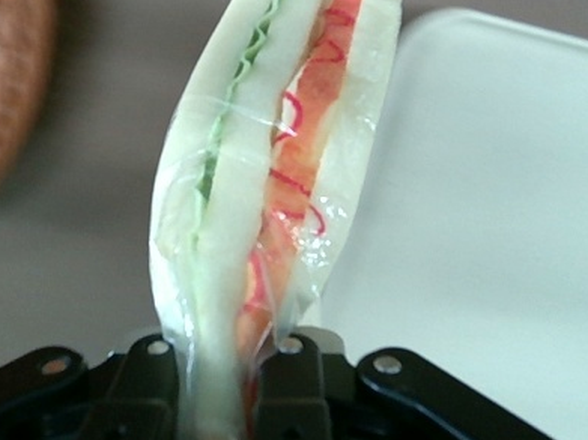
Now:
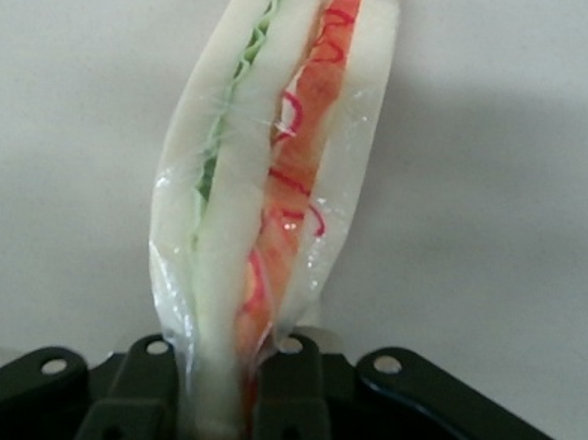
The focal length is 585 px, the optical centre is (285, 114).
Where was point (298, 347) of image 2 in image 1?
on the gripper
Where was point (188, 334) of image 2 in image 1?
moved
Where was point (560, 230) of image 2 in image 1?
out of view
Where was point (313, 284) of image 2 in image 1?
moved
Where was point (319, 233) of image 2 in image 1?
moved
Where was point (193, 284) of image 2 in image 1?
moved
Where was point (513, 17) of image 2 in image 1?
out of view
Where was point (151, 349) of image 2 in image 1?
on the gripper
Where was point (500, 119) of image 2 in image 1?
out of view
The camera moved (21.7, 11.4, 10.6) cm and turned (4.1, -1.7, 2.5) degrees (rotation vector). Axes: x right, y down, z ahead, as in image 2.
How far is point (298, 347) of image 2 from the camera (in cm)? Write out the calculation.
Same point in image 1: it moves with the camera, so can't triangulate
Depth ≈ 11.7 cm
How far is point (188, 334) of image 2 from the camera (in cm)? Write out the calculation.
Same point in image 1: it moved, so can't triangulate
Depth ≈ 11.4 cm
